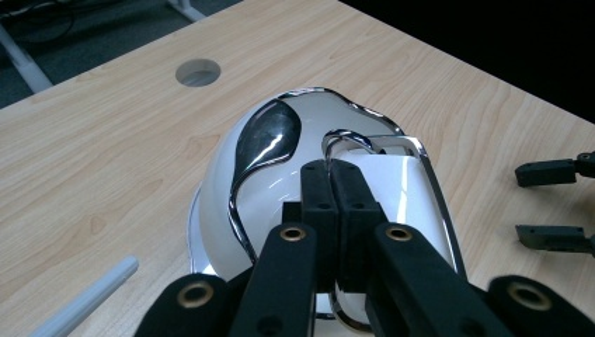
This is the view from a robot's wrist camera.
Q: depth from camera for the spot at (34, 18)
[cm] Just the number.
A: 148.5
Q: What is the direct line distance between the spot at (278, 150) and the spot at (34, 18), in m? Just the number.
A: 1.997
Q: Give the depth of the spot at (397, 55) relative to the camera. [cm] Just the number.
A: 38.2
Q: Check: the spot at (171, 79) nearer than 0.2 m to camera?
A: no
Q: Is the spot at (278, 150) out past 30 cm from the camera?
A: no
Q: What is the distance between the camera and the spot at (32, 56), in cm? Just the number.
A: 132.5
